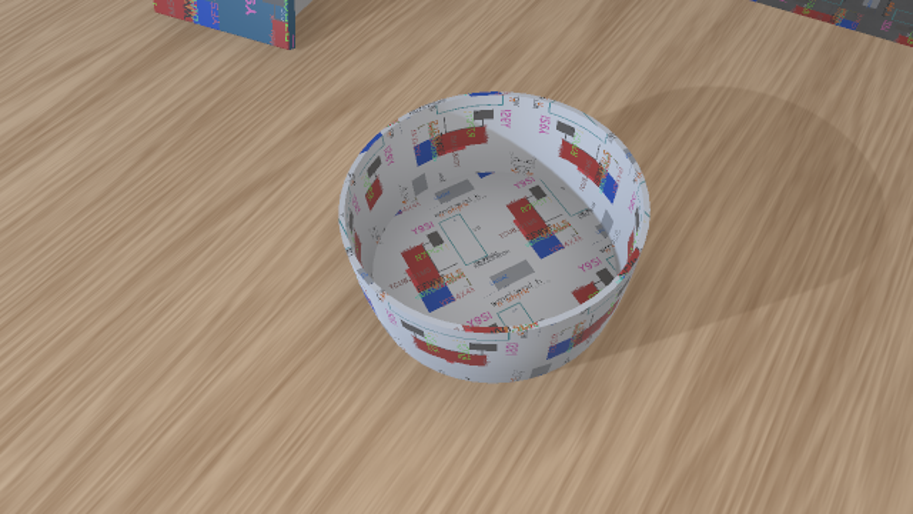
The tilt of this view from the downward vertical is 34 deg.
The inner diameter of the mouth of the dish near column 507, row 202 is 13.0 centimetres.
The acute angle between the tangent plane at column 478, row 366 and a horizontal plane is 86 deg.
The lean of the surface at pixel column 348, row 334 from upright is 90 deg.
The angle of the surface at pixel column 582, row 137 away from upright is 1 deg.
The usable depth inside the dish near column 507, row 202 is 5.3 centimetres.
